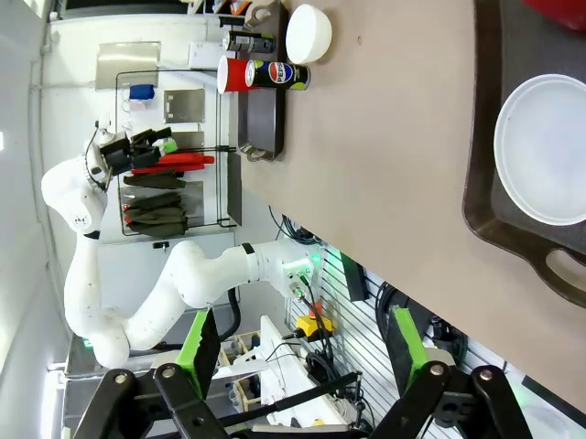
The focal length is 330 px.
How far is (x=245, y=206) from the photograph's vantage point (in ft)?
12.825

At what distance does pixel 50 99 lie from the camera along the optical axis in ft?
9.147

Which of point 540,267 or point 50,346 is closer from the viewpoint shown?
point 540,267

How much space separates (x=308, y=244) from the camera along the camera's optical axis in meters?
0.944

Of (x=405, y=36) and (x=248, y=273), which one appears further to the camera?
(x=248, y=273)

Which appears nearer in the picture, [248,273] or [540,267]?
[540,267]

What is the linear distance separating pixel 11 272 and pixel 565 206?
3579mm

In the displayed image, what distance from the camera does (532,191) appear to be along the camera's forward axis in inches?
9.22

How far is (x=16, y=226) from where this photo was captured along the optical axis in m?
2.435

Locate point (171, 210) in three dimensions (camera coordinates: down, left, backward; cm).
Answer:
(-19.5, 149.5, -387.4)

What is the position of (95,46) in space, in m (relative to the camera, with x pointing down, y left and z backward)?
(-1.990, 2.183, -2.803)

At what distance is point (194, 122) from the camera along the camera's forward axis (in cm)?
360.1

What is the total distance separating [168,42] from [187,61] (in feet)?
1.055

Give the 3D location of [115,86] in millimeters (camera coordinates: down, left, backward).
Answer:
(-1549, 1964, -3067)

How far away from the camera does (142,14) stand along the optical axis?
288.1 cm

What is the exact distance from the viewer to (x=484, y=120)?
10.97 inches

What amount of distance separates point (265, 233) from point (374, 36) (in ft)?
9.932

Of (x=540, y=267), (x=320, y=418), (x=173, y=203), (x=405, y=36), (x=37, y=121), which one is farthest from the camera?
(x=173, y=203)

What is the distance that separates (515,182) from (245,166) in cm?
85.4

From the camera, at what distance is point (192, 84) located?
3424 millimetres

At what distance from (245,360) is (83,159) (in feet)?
2.969

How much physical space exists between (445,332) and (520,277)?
0.904 feet

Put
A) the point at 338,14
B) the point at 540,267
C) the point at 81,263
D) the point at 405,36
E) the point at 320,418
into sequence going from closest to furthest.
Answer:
the point at 540,267, the point at 405,36, the point at 338,14, the point at 81,263, the point at 320,418
